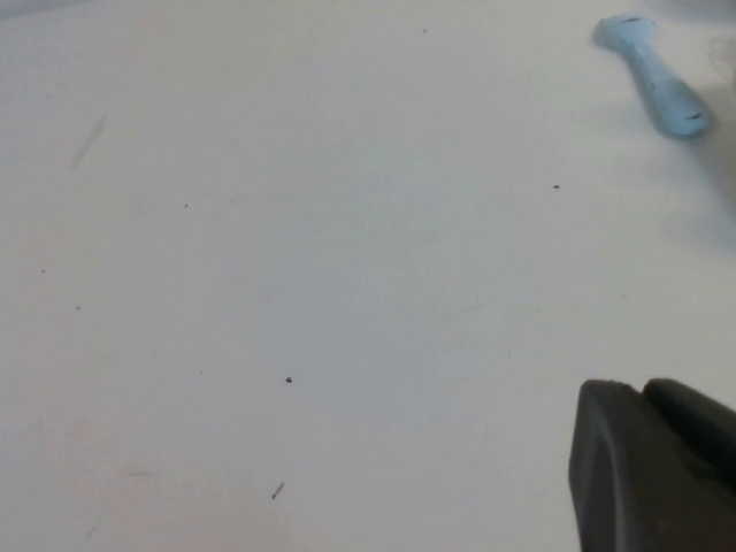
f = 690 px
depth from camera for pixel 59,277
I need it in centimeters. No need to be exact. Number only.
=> 34
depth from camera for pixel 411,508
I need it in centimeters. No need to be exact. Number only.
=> 23
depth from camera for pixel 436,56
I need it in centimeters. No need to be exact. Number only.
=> 44
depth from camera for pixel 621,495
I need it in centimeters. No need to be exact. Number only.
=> 8
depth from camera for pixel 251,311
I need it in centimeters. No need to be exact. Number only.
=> 31
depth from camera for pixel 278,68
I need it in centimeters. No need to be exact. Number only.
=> 46
